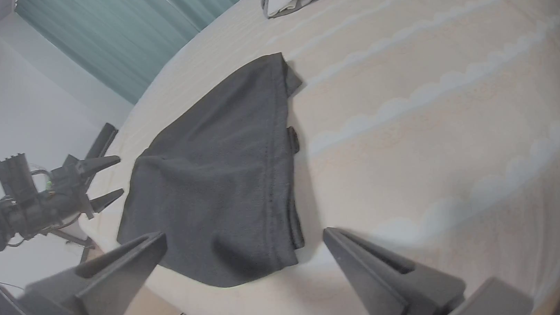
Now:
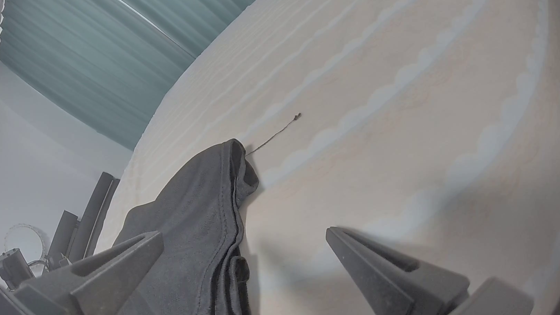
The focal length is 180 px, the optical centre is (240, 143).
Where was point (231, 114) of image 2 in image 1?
[164, 123]
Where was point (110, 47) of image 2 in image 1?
[121, 11]
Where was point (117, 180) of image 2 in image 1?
[117, 131]
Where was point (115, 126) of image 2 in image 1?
[121, 81]
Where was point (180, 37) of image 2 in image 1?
[187, 9]
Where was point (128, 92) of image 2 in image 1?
[136, 53]
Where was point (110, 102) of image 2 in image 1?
[118, 60]
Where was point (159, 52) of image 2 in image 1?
[166, 21]
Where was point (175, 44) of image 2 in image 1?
[182, 15]
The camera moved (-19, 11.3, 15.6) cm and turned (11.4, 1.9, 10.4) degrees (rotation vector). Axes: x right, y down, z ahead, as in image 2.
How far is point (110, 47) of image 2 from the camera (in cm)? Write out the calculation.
Match in image 1: (121, 11)
Lens distortion: too large to triangulate
Estimated depth ≈ 134.4 cm
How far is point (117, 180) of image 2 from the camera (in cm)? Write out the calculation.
Match in image 1: (117, 131)
Lens distortion: too large to triangulate
Estimated depth ≈ 196.9 cm
